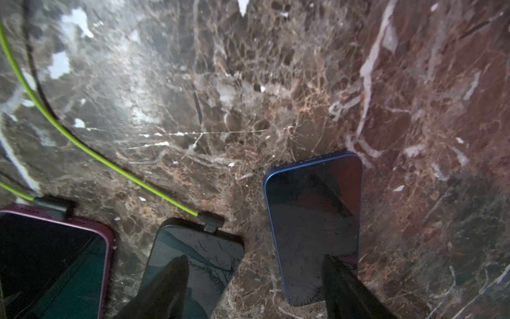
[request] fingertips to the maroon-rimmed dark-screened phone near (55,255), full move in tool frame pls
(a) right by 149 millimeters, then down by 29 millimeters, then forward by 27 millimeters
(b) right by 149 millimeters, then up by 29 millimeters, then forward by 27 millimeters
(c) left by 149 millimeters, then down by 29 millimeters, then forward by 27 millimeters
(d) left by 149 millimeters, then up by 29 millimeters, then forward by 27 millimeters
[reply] c
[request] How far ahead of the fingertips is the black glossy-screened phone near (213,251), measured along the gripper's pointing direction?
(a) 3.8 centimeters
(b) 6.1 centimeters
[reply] a
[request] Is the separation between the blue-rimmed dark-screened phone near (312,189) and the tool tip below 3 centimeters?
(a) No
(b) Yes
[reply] a
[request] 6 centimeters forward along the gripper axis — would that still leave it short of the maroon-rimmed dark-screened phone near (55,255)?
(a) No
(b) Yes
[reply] a
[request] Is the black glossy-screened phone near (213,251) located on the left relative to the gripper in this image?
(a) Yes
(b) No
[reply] a
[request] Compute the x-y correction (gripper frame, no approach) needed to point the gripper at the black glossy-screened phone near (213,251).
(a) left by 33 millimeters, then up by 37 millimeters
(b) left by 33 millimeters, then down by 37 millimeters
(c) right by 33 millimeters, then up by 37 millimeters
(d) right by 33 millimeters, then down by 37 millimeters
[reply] b
